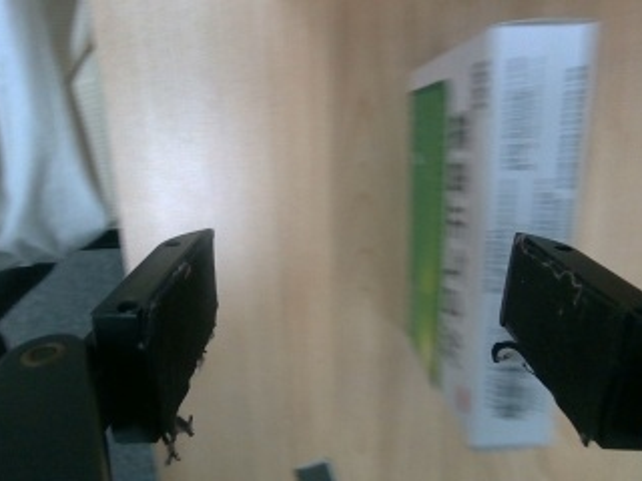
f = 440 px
3D dist point (99,191) to the carton @ (502,201)	23 cm
point (291,275) or the carton @ (502,201) in front	the carton @ (502,201)
measured depth of point (506,309)	12 cm
point (99,191) vs point (213,43) farther	point (99,191)
point (446,385) distance to camera	18 cm
point (213,43) ↔ point (291,275) distance	12 cm
